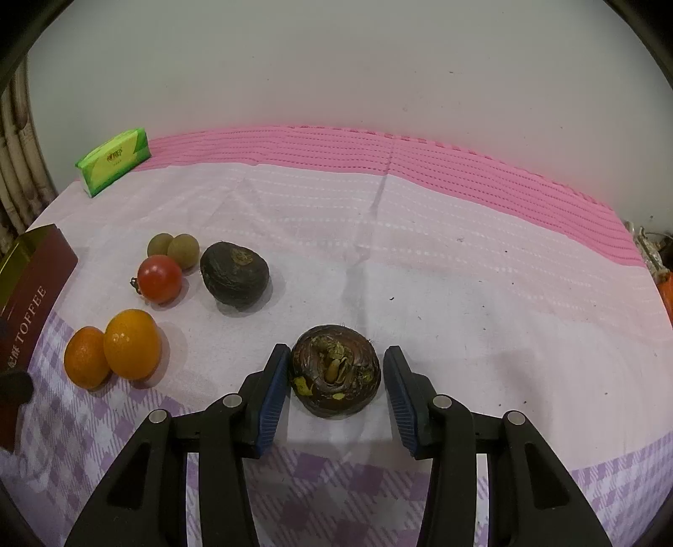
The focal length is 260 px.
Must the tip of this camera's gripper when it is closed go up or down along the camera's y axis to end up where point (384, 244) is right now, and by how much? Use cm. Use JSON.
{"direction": "up", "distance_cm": 6.5}

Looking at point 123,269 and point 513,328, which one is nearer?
point 513,328

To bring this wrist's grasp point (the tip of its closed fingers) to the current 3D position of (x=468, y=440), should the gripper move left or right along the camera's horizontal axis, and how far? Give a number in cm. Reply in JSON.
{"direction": "right", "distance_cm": 3.6}

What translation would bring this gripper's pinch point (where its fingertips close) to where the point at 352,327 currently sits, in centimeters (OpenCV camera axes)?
(0.7, -1.4, 0.8)

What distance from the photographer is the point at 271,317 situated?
0.141 m

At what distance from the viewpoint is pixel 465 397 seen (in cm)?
11.1

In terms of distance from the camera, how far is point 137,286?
0.429 ft

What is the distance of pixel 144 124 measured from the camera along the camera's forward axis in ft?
1.212

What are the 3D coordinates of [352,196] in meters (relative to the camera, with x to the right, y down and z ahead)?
(0.013, -0.078, 0.218)

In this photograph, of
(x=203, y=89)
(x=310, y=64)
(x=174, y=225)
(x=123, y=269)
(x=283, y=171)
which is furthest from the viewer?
(x=203, y=89)

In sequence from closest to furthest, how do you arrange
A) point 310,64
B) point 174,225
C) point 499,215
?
point 174,225 < point 499,215 < point 310,64

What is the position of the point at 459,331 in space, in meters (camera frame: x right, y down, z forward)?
(0.069, 0.026, 0.135)

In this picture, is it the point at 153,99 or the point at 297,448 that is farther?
the point at 153,99

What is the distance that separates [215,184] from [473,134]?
35.7 cm

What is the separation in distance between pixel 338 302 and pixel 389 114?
1.042ft

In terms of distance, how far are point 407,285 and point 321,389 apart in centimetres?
8.7

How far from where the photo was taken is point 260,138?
1.054 ft

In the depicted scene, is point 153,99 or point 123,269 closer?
point 123,269

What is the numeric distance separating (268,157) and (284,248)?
167 mm

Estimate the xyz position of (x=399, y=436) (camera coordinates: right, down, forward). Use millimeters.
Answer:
(28, 68, 101)

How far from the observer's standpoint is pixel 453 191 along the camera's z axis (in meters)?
0.238

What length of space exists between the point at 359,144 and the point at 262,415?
1.075 feet

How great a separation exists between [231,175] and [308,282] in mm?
179

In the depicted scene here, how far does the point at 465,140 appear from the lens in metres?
0.310

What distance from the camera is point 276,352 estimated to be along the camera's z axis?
0.108m

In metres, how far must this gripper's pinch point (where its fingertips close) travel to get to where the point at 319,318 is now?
0.024

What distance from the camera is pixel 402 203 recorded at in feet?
0.701
